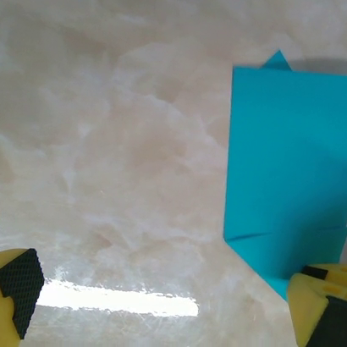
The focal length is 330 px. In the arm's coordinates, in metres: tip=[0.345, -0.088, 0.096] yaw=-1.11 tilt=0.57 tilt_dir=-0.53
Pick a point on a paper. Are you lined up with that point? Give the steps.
Paper: at (296, 160)
Going straight down, the gripper lands at: (125, 192)
Gap right in the picture ≈ 0.107 m
Gap up in the picture ≈ 0.008 m
Picture right, in the arm's axes = (cos(yaw), sin(yaw)) = (cos(-1.11), sin(-1.11)) = (0.445, -0.896)
Picture up, in the arm's axes = (-sin(yaw), cos(yaw)) = (0.896, 0.445)
Move = gap right · picture right + gap up · picture up = 0.107 · (0.445, -0.896) + 0.008 · (0.896, 0.445) = (0.055, -0.092) m
Target = tip + move = (0.345, -0.088) + (0.055, -0.092) = (0.400, -0.180) m
Distance to move = √(0.055² + (-0.092)²) = 0.107 m
Lined up (within 0.02 m)? 0.107 ≥ 0.02, so no
